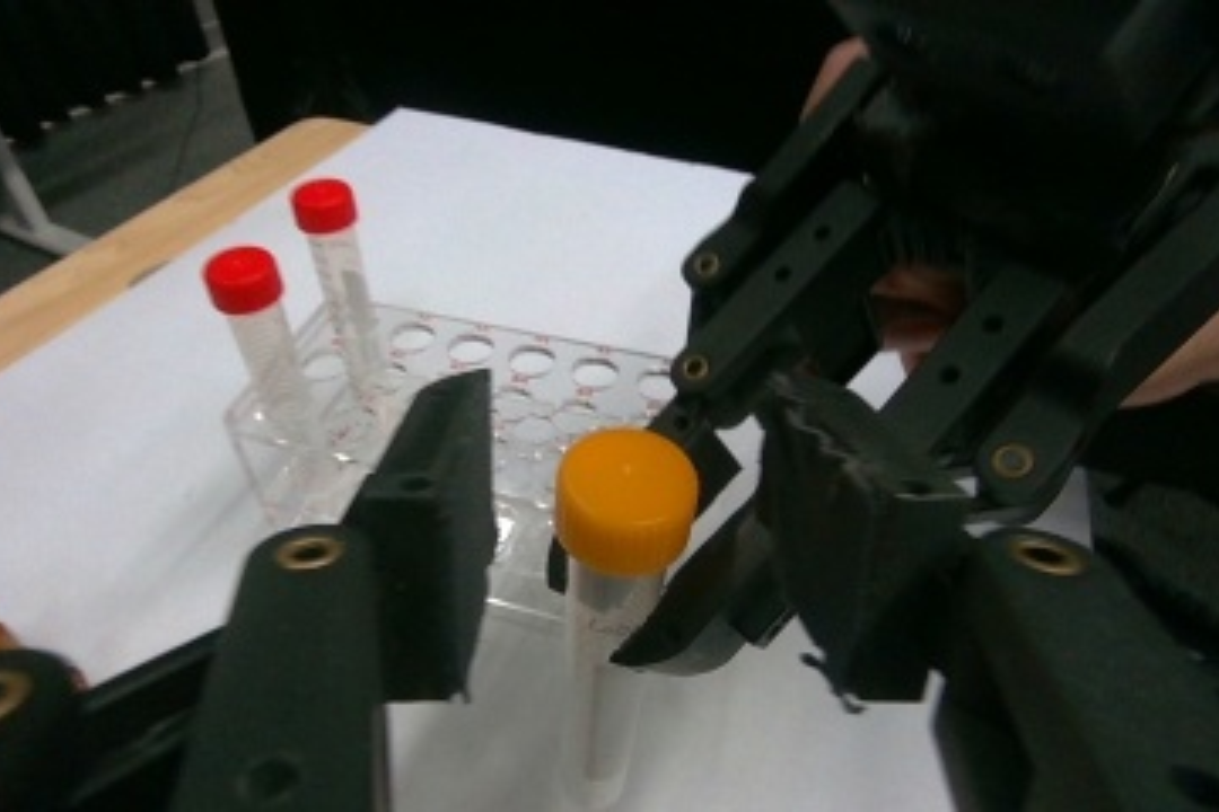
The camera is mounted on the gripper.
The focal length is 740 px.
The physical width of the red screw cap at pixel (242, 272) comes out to 0.019 m.
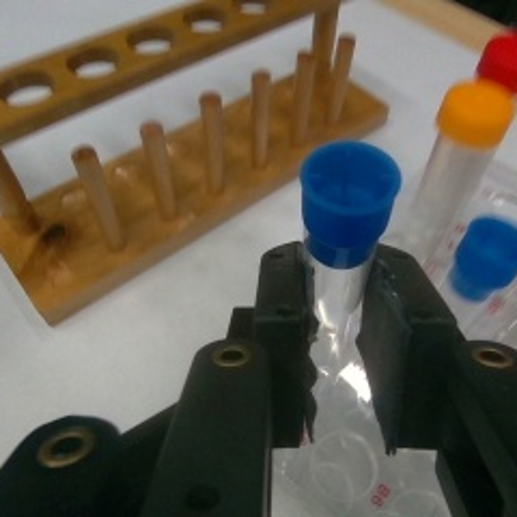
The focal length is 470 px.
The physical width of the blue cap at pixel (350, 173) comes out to 0.013 m.
